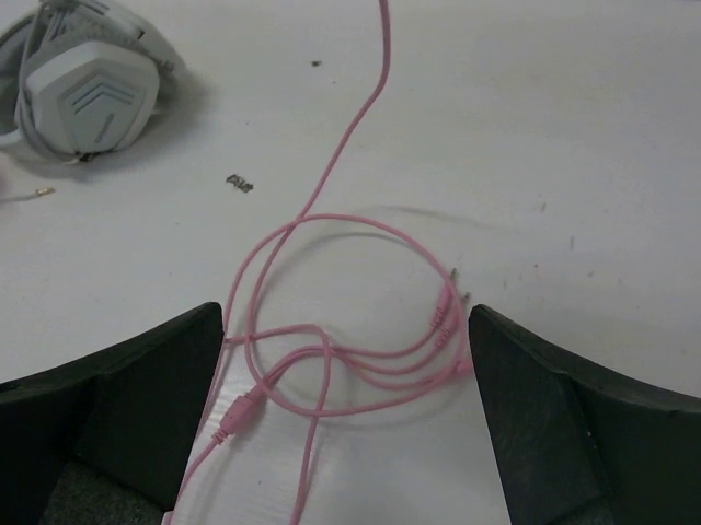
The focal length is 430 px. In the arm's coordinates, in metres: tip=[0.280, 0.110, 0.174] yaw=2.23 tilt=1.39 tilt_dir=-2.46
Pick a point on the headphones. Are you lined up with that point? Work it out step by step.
Headphones: pixel (89, 70)
Where the gripper would land, going straight down: (379, 406)
Offset right in the picture ~ -0.221 m
Offset up in the picture ~ 0.242 m
Picture right, in the arm's axes = (cos(yaw), sin(yaw)) = (cos(2.23), sin(2.23)) = (-0.612, 0.790)
Picture up, in the arm's axes = (-sin(yaw), cos(yaw)) = (-0.790, -0.612)
Move = offset right * picture right + offset up * picture up = -0.221 * (-0.612, 0.790) + 0.242 * (-0.790, -0.612) = (-0.056, -0.323) m
Target = tip + move = (0.280, 0.110) + (-0.056, -0.323) = (0.224, -0.213) m
Length of the move = sqrt((-0.056)**2 + (-0.323)**2) = 0.328 m
Lined up (within 0.02 m)? 0.328 >= 0.02, so no
